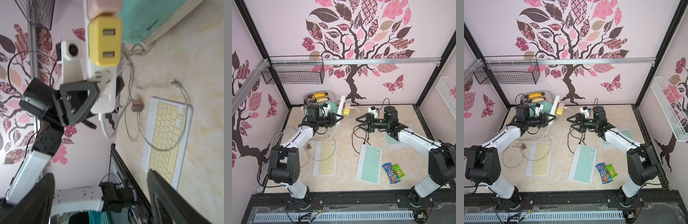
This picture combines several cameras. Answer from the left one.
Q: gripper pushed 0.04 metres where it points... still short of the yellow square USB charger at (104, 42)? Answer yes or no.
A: yes
